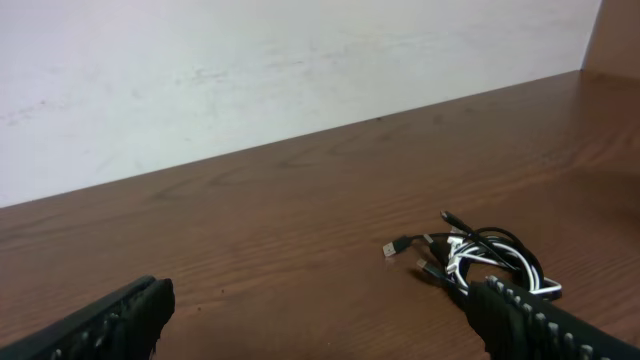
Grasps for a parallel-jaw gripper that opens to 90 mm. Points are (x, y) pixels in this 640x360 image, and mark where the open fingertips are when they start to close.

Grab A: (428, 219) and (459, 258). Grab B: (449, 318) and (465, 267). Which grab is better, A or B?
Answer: A

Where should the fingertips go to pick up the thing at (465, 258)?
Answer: [[424, 298], [491, 283]]

